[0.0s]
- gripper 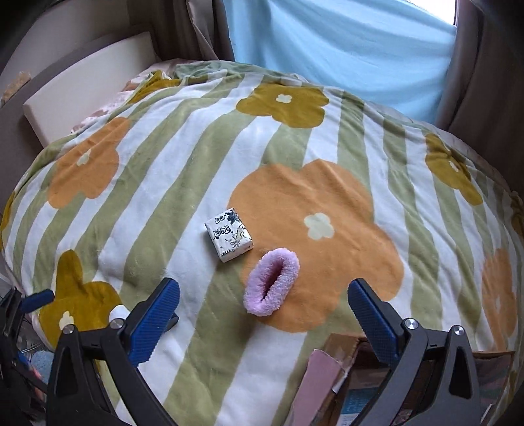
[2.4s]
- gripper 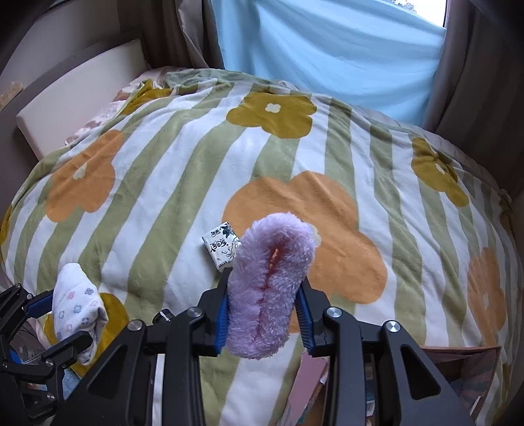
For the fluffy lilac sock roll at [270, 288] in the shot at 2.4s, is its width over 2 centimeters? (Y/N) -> Y
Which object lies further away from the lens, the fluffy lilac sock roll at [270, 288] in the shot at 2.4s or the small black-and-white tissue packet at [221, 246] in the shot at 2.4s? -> The small black-and-white tissue packet
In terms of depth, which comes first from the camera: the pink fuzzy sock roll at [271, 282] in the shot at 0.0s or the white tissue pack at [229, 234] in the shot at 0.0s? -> The pink fuzzy sock roll
